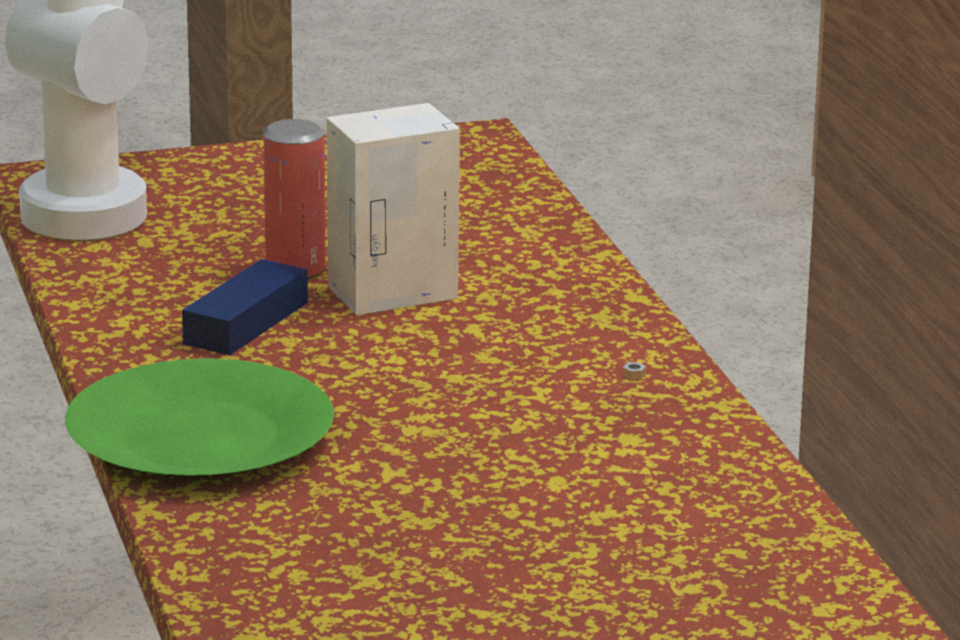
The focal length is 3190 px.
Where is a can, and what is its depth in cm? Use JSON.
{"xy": [295, 194], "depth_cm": 275.4}
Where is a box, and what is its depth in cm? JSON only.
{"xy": [393, 208], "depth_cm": 269.8}
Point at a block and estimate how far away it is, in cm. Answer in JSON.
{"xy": [244, 307], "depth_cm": 265.8}
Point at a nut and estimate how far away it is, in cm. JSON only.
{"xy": [634, 371], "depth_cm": 260.8}
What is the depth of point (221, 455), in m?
2.467
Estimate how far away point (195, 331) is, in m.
2.653
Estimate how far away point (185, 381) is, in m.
2.570
